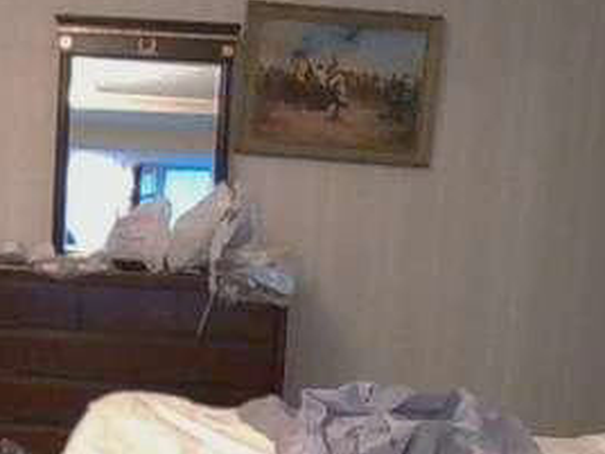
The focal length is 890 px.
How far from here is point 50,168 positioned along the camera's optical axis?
3.49 metres

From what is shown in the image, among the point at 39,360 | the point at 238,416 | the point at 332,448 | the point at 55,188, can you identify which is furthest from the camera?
the point at 55,188

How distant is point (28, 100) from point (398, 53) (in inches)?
57.70

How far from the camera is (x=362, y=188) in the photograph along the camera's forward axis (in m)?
3.67

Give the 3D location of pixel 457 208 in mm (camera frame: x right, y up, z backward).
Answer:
(604, 60, -3713)

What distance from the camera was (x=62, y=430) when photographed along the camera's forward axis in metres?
3.01

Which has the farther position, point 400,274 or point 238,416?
point 400,274

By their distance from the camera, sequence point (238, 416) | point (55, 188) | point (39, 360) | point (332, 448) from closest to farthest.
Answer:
point (332, 448) → point (238, 416) → point (39, 360) → point (55, 188)

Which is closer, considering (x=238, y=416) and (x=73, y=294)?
(x=238, y=416)

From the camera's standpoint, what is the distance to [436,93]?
372.4 cm

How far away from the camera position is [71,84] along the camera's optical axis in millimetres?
3485

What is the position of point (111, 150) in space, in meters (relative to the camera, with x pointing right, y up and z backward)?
(-0.750, 0.300, -3.503)

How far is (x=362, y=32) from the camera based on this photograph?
3692 millimetres

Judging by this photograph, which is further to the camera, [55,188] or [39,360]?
[55,188]

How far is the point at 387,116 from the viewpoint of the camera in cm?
369.1

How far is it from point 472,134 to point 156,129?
4.107ft

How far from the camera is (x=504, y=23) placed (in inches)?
148.67

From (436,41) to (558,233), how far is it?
0.90 meters

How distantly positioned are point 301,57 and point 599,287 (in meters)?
1.51

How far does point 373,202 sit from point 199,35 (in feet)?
3.10

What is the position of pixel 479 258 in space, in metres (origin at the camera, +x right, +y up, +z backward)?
(0.699, -0.137, -3.714)

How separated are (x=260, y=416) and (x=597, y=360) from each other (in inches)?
99.84

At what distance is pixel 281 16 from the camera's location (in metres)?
3.65
